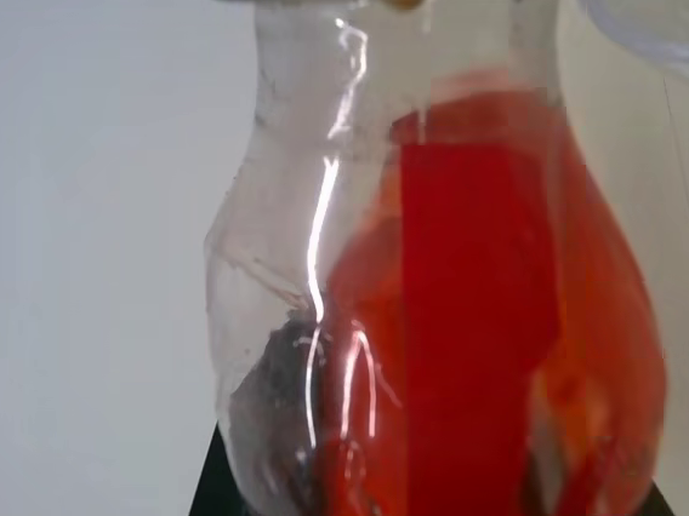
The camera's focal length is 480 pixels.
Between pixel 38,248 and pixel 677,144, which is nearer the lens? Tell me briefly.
Pixel 677,144 is closer.
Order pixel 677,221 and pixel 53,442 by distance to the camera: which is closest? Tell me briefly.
Closer: pixel 677,221
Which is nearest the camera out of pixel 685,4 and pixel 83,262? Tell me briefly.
Pretty sure it's pixel 685,4.
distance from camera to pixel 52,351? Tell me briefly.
Estimated at 40.1 cm.
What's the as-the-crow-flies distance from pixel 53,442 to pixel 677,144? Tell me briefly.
Approximately 48.3 cm.
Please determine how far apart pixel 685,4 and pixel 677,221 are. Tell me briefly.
10.6 cm
